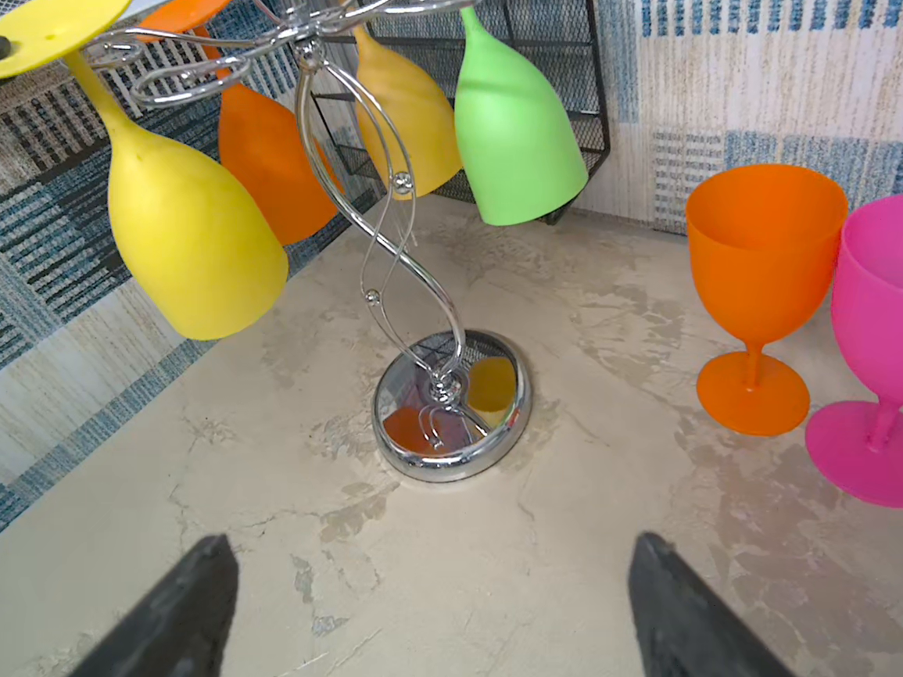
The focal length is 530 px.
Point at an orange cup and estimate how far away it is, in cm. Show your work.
Pixel: (768, 215)
Opposite edges: (724, 425), (776, 164)
Apparent size = sqrt((776 - 724)^2 + (425 - 164)^2) = 266 px
Real size ≈ 18.6 cm
Depth = focal length * real size / apparent size = 530 * 18.6 / 266 = 37.1 cm
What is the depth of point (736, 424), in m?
0.397
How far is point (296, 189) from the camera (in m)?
0.403
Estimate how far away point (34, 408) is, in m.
0.606
